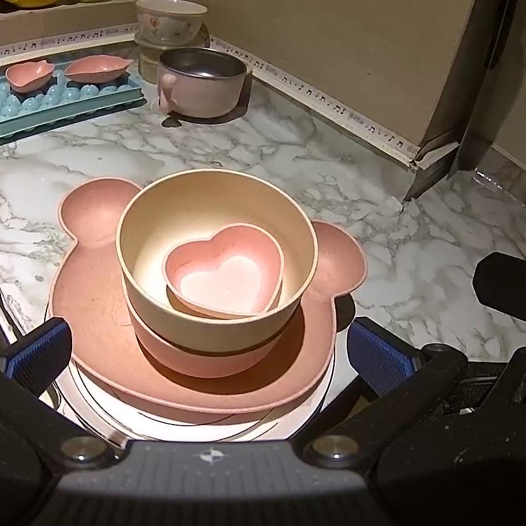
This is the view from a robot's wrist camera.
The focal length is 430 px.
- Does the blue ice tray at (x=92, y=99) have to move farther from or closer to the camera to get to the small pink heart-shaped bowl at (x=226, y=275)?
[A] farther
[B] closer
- B
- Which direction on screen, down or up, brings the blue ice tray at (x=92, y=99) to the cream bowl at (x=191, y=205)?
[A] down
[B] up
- A
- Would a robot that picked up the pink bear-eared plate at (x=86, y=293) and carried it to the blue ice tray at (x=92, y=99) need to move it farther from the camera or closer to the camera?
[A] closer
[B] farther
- B
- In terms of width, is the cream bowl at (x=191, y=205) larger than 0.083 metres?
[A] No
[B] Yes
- B
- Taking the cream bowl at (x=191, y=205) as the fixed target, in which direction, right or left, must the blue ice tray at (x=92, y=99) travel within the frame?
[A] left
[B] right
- B
